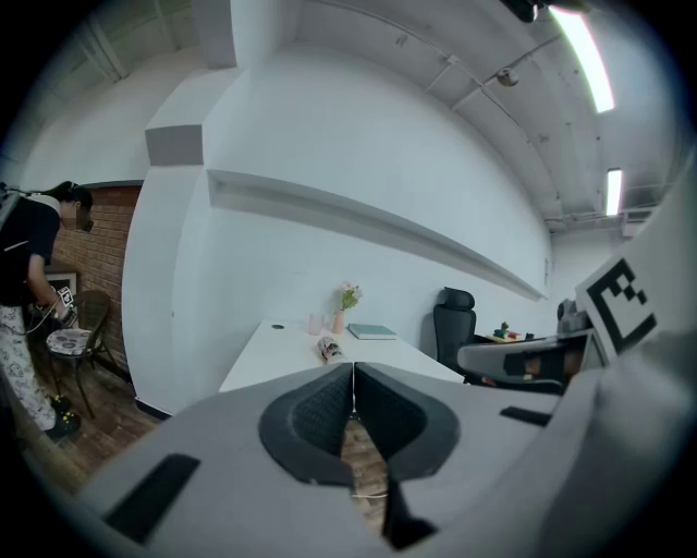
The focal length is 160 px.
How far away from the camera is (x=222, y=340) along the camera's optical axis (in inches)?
30.75

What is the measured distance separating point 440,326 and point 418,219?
2.502 feet

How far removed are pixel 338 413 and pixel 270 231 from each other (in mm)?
947

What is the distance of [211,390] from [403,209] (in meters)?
1.670

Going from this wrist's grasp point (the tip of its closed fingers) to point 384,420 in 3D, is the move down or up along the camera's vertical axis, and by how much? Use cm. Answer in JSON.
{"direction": "down", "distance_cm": 2.1}

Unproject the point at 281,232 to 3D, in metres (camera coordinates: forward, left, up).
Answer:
(0.867, 0.381, 0.262)

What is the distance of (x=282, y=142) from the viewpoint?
68.6cm

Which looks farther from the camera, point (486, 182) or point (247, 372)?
point (486, 182)

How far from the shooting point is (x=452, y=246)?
1.204 meters

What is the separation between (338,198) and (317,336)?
72.9cm

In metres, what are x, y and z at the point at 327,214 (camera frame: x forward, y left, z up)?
(0.941, 0.132, 0.390)

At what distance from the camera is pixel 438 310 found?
3.612 feet

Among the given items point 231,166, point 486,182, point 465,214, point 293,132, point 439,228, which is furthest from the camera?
point 486,182

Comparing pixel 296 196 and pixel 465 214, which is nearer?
pixel 296 196

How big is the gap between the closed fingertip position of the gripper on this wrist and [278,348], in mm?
575

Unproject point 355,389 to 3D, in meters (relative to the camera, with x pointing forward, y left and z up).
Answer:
(0.099, -0.004, -0.075)

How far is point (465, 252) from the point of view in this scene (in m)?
1.236

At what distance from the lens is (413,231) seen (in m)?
1.098

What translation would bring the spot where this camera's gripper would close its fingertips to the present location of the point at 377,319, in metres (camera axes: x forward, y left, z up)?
(0.961, -0.180, -0.220)

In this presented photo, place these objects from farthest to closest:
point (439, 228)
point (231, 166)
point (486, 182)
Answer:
1. point (486, 182)
2. point (439, 228)
3. point (231, 166)

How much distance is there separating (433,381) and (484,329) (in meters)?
2.133

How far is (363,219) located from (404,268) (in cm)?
44.3

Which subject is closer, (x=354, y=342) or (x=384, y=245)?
(x=354, y=342)

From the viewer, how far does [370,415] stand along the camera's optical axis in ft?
0.270

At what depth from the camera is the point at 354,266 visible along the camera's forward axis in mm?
1007

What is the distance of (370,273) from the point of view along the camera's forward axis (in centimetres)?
104.3

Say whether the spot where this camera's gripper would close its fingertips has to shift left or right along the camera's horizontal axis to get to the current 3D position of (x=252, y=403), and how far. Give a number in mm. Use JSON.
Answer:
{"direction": "left", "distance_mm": 48}
